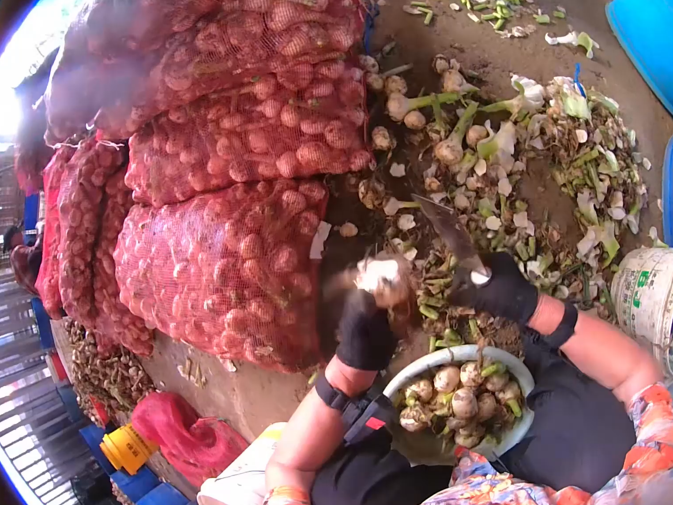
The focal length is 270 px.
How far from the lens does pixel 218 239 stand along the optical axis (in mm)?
471

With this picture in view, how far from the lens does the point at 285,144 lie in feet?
1.545

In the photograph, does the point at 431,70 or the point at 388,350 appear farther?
the point at 431,70

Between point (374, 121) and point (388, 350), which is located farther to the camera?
point (374, 121)

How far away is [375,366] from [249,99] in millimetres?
504

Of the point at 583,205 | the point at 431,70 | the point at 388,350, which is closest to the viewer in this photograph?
the point at 388,350

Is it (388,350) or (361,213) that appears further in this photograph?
(361,213)

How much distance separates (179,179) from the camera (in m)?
0.524

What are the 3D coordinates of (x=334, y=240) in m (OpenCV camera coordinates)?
(-0.004, -0.025, 0.567)

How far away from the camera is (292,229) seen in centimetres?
48.3

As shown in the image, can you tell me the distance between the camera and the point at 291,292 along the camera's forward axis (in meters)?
0.472

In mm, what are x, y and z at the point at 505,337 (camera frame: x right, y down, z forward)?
(353, 180, 469)

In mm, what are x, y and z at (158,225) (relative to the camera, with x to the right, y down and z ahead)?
(-425, -66, 541)

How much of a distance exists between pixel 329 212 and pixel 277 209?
134 millimetres

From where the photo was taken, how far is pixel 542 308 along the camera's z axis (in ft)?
0.782

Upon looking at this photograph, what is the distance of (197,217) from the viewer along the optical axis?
50.4 cm

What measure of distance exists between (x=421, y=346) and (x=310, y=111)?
0.514 m

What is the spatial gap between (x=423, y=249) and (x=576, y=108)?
460mm

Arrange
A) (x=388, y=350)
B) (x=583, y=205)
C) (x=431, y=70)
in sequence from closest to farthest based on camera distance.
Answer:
1. (x=388, y=350)
2. (x=583, y=205)
3. (x=431, y=70)

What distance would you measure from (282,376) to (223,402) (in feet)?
0.951

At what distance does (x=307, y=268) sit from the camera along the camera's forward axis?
1.651ft

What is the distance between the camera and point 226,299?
45.8 cm

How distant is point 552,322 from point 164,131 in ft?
2.575
